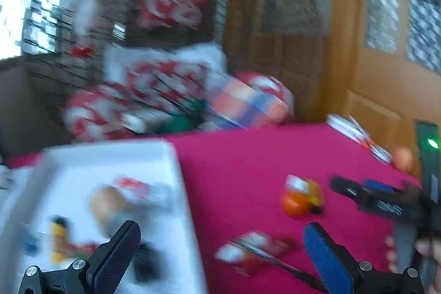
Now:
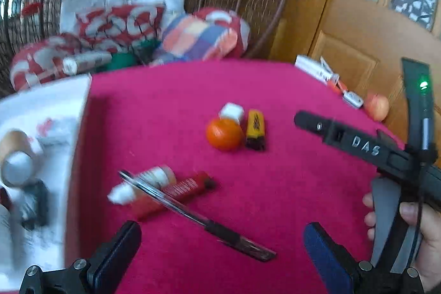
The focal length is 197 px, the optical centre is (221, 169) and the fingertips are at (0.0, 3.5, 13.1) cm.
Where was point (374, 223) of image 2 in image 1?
[397, 259]
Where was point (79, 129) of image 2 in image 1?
[185, 196]
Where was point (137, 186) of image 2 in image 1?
[245, 247]
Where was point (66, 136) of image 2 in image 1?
[165, 201]
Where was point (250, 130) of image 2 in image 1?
[314, 200]
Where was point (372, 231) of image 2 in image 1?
[396, 266]
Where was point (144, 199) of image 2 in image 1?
[252, 258]
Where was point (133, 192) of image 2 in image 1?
[244, 252]
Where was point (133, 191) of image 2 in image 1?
[243, 252]
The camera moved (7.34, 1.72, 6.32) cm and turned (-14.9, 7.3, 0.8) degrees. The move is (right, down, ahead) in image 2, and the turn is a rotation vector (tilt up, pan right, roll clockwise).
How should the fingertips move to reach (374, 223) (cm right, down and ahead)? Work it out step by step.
In image 1: (397, 259)
Lens distortion: too large to triangulate
Depth ≈ 13.6 cm
Right of the camera ≈ 14.2 cm
Down from the camera ≈ 4.9 cm
From the fingertips = (right, down, depth) − fingertips = (14.2, 4.9, 13.6) − (0.0, 3.5, 13.1) = (14.2, 1.4, 0.5) cm
Between the fingers? no
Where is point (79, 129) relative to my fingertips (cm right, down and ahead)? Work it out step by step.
In image 1: (185, 196)
Lens distortion: too large to triangulate
Depth ≈ 16.4 cm
Right of the camera ≈ -14.9 cm
Down from the camera ≈ -4.3 cm
From the fingertips = (right, down, depth) − fingertips = (-14.9, -4.3, 16.4) − (0.0, 3.5, 13.1) = (-14.9, -7.8, 3.3) cm
Between the fingers? no
